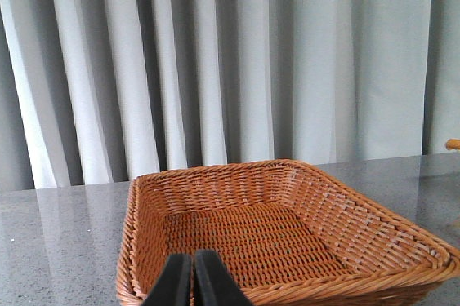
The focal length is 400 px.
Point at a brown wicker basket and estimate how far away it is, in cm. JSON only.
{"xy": [333, 267], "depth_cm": 38.2}
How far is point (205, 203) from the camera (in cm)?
55.5
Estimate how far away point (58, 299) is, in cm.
38.1
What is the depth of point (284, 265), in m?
0.39
